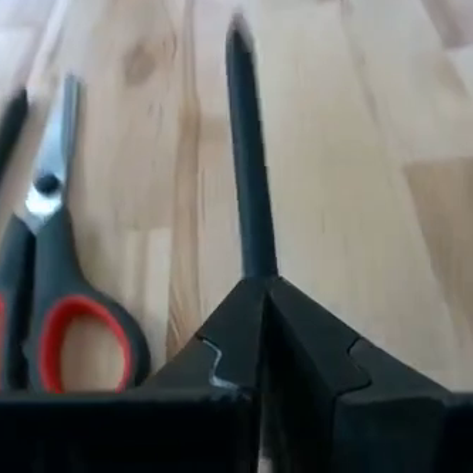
The arm's lateral step to align the jaws with the scissors near (34,289) is 8.4 centimetres left.
Ignoring sideways offset, the scissors near (34,289) are ahead of the fingertips along the gripper's pointing direction by 5.8 centimetres.
